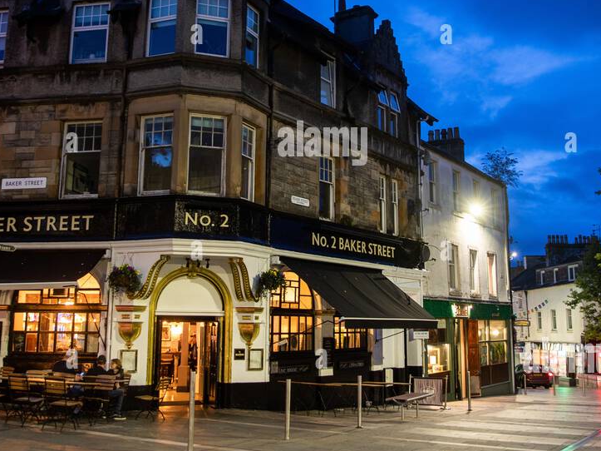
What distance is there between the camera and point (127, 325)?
1722 centimetres

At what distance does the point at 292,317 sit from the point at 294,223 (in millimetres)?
2806

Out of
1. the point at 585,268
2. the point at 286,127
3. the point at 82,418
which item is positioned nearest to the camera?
the point at 82,418

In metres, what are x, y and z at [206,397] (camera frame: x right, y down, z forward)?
(-2.57, 4.70, 19.11)

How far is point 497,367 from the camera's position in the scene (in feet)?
111

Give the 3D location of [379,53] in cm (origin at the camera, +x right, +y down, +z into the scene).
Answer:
(307, -667, 2585)

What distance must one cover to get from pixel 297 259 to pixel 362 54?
30.0ft

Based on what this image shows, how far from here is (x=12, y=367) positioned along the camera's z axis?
17848 mm

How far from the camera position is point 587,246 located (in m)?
60.8

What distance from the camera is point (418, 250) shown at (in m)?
27.0

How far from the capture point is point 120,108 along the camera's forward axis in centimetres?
1854

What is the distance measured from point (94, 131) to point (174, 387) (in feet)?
25.9

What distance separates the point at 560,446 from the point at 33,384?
11.2 meters

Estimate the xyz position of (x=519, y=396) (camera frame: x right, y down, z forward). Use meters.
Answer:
(10.53, 8.15, 32.70)

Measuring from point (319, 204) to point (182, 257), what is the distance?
587 centimetres

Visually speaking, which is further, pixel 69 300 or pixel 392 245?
pixel 392 245

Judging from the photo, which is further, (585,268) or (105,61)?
(585,268)

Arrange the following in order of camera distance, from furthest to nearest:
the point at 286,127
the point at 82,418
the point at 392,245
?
the point at 392,245 > the point at 286,127 > the point at 82,418

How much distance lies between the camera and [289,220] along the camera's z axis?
20257 mm

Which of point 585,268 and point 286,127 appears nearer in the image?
point 286,127

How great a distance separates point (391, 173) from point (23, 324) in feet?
46.5

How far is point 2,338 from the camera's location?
18.7 metres

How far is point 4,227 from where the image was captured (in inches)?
736
